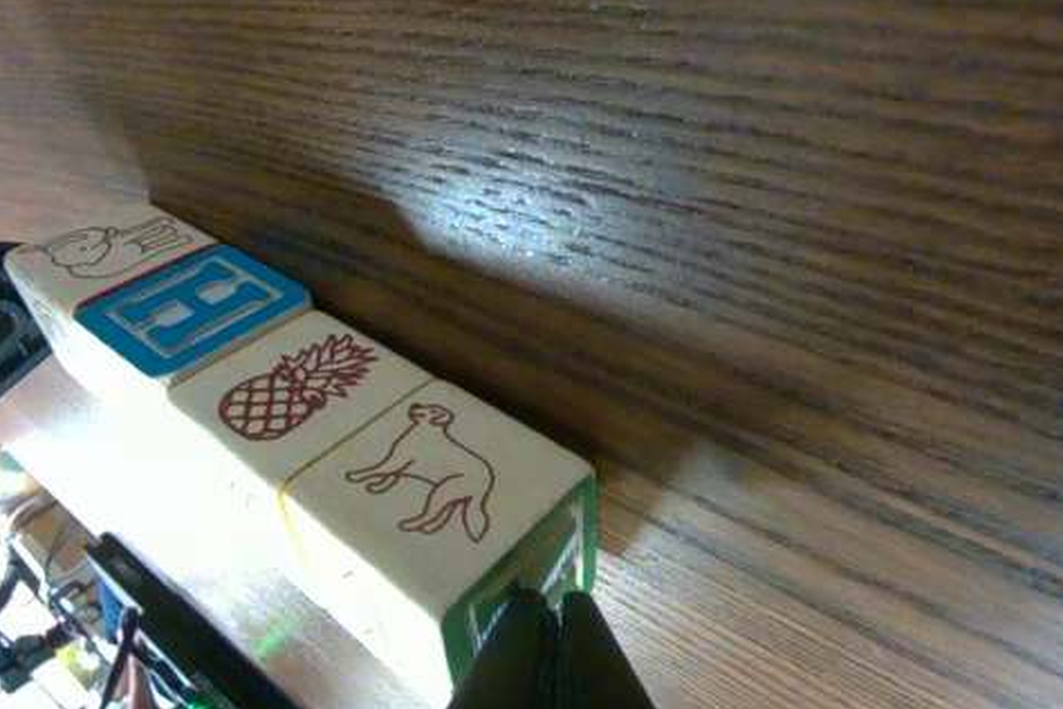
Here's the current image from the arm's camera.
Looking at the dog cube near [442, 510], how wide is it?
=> roughly 4.0 cm
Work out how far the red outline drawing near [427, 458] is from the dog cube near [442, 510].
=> roughly 0.9 cm
